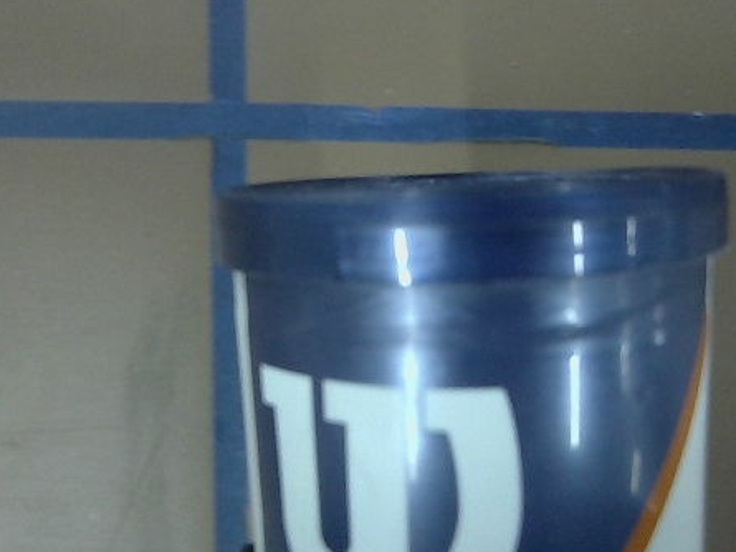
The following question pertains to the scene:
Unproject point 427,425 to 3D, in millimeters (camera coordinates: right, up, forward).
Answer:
(8, -21, 106)

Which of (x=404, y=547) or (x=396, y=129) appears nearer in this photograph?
(x=404, y=547)

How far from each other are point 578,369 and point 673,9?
5.57 inches

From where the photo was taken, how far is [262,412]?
12.0 cm

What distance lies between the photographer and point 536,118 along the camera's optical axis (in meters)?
0.21

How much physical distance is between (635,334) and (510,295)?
2.3cm

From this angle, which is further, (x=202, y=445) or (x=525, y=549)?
(x=202, y=445)

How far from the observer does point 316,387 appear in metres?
0.11

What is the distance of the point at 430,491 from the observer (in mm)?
107

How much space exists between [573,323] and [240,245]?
0.163 feet

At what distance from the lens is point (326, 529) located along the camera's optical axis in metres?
0.11

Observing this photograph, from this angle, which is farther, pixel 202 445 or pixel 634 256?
pixel 202 445

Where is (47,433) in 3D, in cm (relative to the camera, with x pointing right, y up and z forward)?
(-9.1, -4.5, 22.1)

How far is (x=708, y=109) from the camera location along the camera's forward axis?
0.21 m

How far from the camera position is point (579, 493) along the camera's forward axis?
0.11m

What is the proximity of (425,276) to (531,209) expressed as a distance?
1.7cm

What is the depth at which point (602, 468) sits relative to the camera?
0.364 feet

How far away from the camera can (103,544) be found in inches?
8.78

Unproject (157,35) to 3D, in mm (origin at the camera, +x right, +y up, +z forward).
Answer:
(-57, 65, 213)

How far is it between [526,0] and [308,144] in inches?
2.80

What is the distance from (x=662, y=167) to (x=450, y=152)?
0.189 ft
